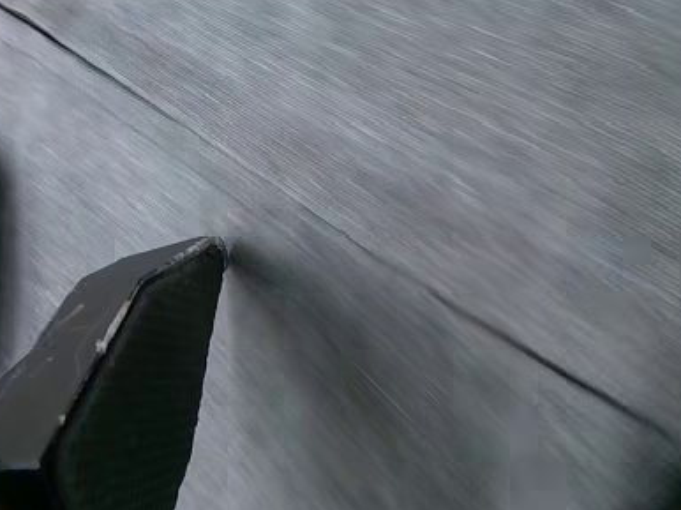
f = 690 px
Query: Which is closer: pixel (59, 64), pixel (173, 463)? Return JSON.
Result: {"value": "pixel (173, 463)"}
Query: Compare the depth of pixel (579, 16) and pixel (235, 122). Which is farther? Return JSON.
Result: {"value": "pixel (235, 122)"}
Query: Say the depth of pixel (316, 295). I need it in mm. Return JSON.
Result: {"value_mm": 95}
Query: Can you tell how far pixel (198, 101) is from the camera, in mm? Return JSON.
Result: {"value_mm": 114}
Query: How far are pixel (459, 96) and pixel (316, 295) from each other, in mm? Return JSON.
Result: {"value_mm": 33}
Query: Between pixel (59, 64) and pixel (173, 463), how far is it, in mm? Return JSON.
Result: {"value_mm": 106}
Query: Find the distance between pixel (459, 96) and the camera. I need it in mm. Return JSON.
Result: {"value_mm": 82}
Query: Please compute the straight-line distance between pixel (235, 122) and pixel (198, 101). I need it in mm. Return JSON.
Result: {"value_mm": 11}
